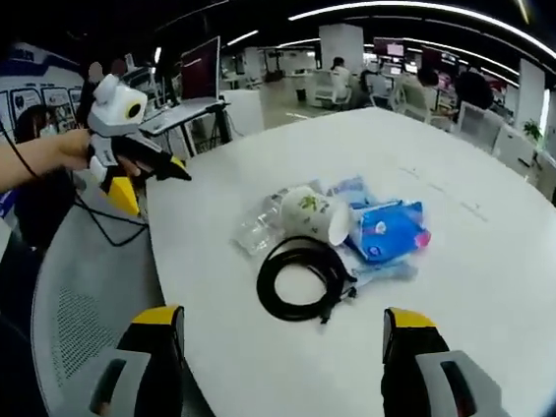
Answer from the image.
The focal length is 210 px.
between the surface at (x=371, y=380) and the surface at (x=374, y=87) which is further from camera
the surface at (x=374, y=87)
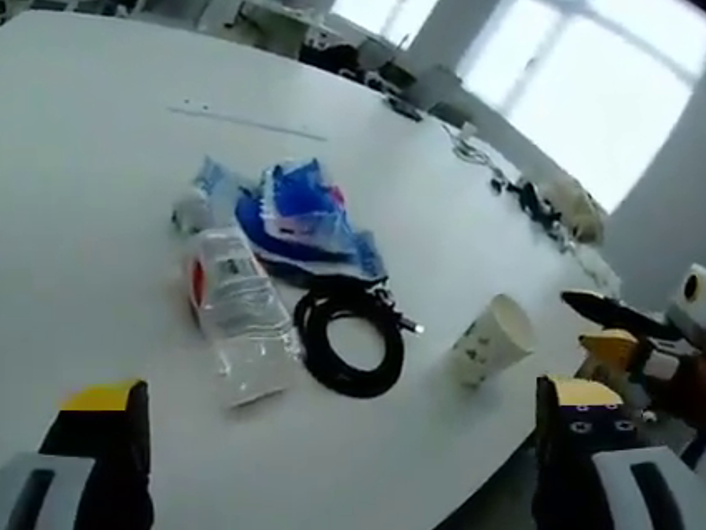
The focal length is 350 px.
between the surface at (x=80, y=118) and the surface at (x=44, y=274) which is further from camera
the surface at (x=80, y=118)
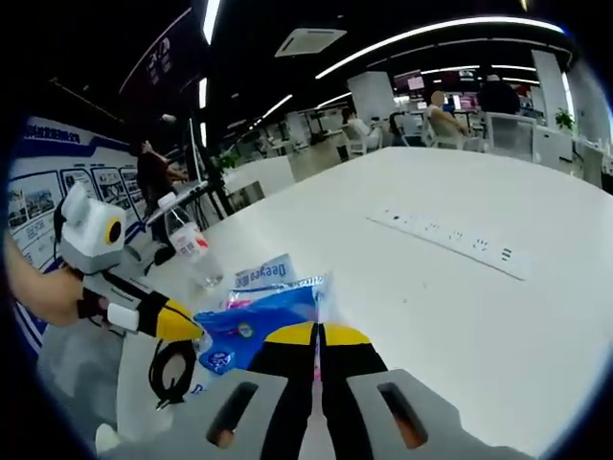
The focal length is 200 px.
between the surface at (x=340, y=232) and the surface at (x=416, y=327) which is further from camera
the surface at (x=340, y=232)
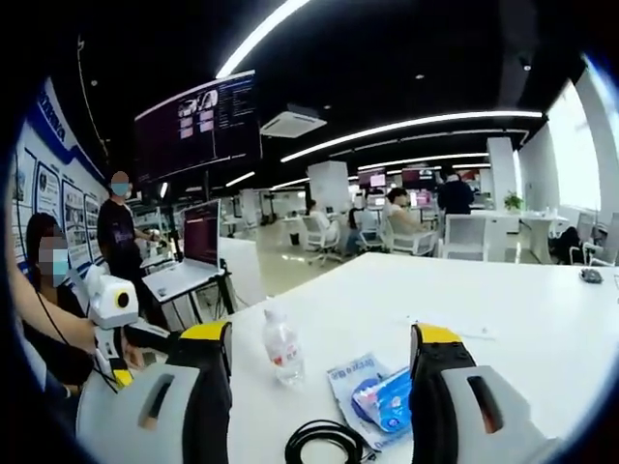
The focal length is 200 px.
between the surface at (x=321, y=236) and the surface at (x=256, y=113) which is further from camera
the surface at (x=321, y=236)
